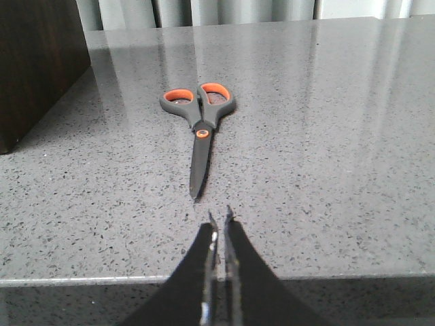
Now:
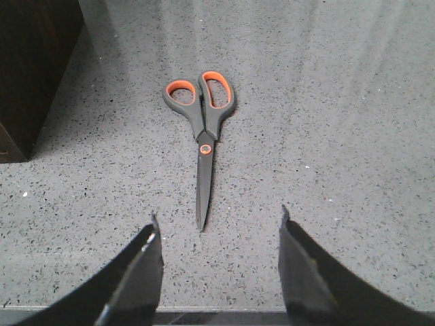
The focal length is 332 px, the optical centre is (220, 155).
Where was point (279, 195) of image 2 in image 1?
[288, 170]
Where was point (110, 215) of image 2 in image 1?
[89, 192]
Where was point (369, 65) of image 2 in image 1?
[370, 77]
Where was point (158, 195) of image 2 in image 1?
[146, 175]
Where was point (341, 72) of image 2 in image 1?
[342, 82]
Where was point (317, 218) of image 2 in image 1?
[335, 186]
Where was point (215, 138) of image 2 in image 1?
[213, 126]
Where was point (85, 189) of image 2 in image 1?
[65, 172]
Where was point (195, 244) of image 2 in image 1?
[187, 214]
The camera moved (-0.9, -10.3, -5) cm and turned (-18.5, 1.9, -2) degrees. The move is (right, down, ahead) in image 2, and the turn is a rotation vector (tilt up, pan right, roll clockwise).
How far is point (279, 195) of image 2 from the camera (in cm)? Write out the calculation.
In image 1: (288, 170)
Lens distortion: small
Without the rotation = (288, 170) rotated by (18.5, -1.9, 2) degrees = (280, 63)
Disparity in y = 63 − 195 = -132 px
Pixels from centre = 63 − 155 = -92 px
Depth = (focal length × move down − pixels from centre × move ahead) ÷ disparity = (332 × (-10.3) − (-92) × (-5)) ÷ (-132) = (-3419.6 − 460) ÷ (-132) = -3879.6 ÷ (-132) = 29.4 cm
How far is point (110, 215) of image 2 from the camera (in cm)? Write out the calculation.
In image 1: (89, 192)
Lens distortion: small
Without the rotation = (89, 192) rotated by (18.5, -1.9, 2) degrees = (74, 78)
Disparity in y = 78 − 215 = -137 px
Pixels from centre = 78 − 155 = -77 px
Depth = (focal length × move down − pixels from centre × move ahead) ÷ disparity = (332 × (-10.3) − (-77) × (-5)) ÷ (-137) = (-3419.6 − 385) ÷ (-137) = -3804.6 ÷ (-137) = 27.8 cm
